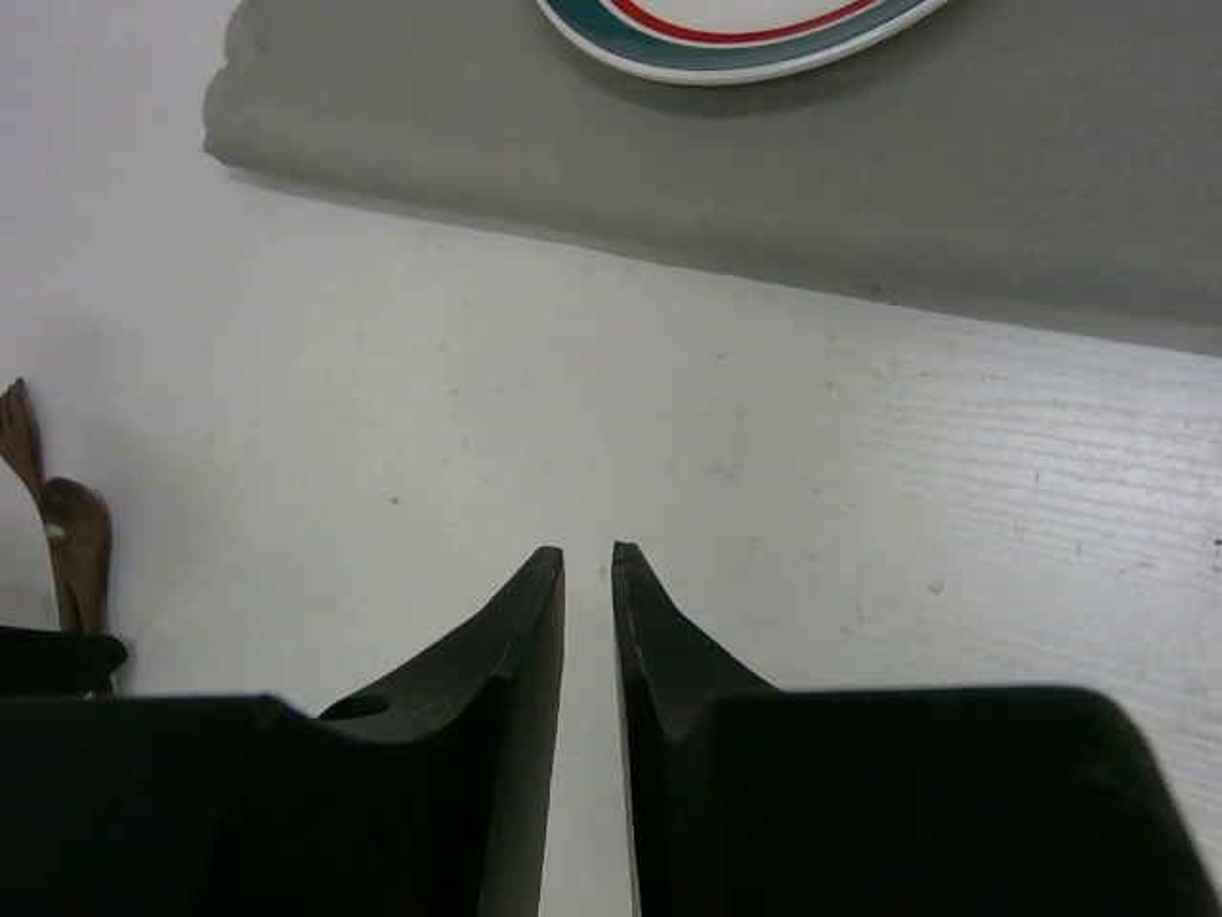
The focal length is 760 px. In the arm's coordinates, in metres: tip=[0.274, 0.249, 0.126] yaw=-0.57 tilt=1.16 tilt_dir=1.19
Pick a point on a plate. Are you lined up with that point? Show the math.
Plate: pixel (694, 42)
Going straight down, the gripper lands at: (724, 594)
Offset right in the picture ≈ 0.006 m (as if seen from straight overhead; perspective puts the point's pixel left of the landing spot)
Offset up in the picture ≈ 0.180 m
Picture right, in the arm's axes = (cos(yaw), sin(yaw)) = (cos(-0.57), sin(-0.57)) = (0.842, -0.540)
Picture up, in the arm's axes = (-sin(yaw), cos(yaw)) = (0.540, 0.842)
Move = offset right × picture right + offset up × picture up = 0.006 × (0.842, -0.540) + 0.180 × (0.540, 0.842) = (0.102, 0.148) m
Goal = tip + move = (0.274, 0.249) + (0.102, 0.148) = (0.376, 0.397) m
Length of the move = √(0.102² + 0.148²) = 0.180 m
Lined up (within 0.02 m)? 0.180 ≥ 0.02, so no
